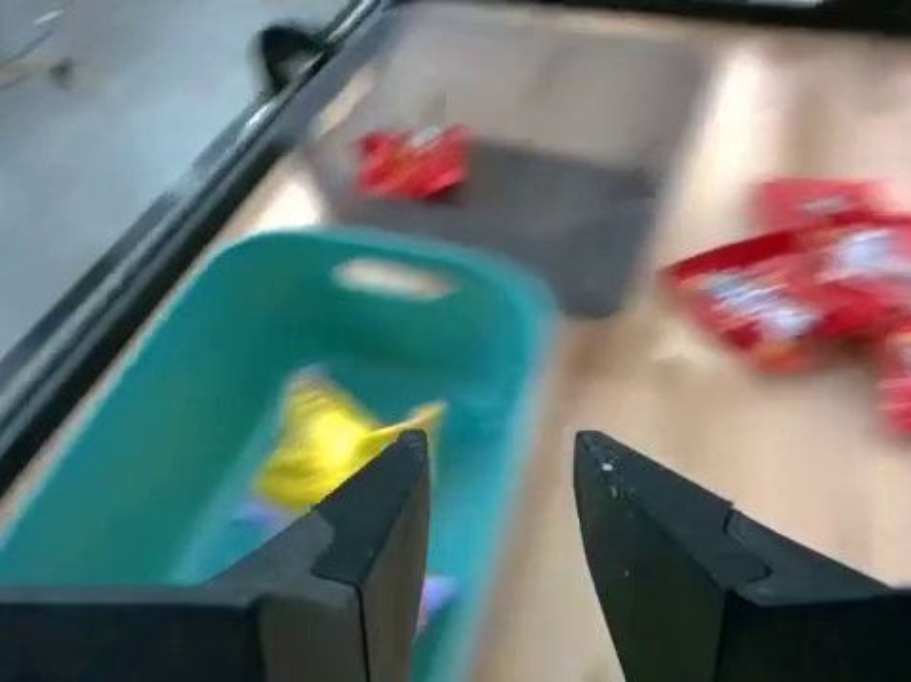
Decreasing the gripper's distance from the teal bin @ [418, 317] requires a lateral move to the left.
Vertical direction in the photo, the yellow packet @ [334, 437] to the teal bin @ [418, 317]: up.
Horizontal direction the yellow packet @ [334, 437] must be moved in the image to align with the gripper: right.
